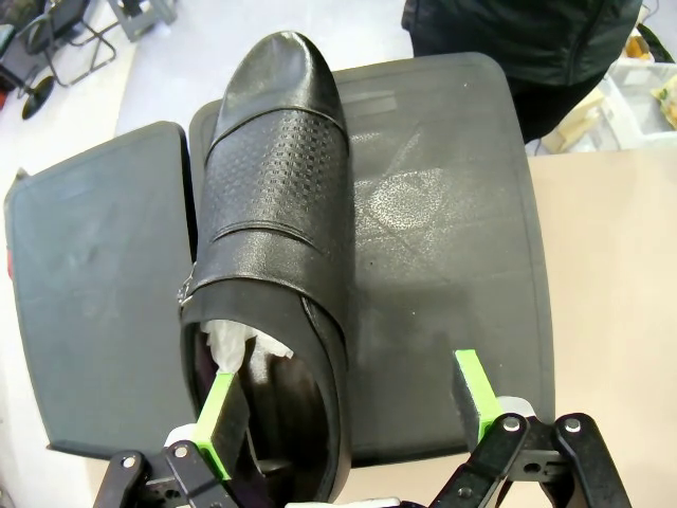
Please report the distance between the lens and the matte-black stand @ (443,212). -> It's 22.2 centimeters away.
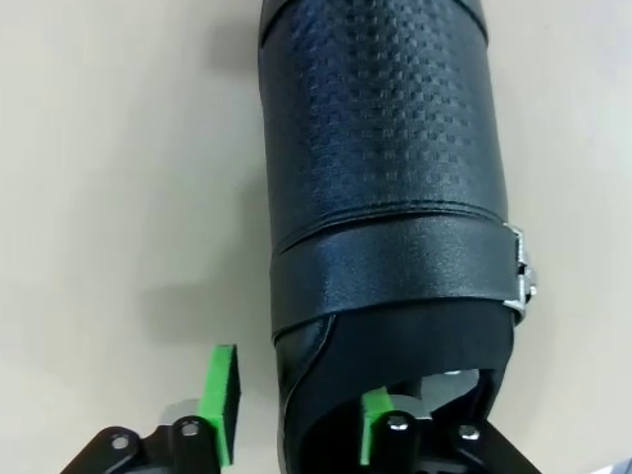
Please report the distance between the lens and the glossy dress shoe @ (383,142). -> It's 11.7 centimeters away.
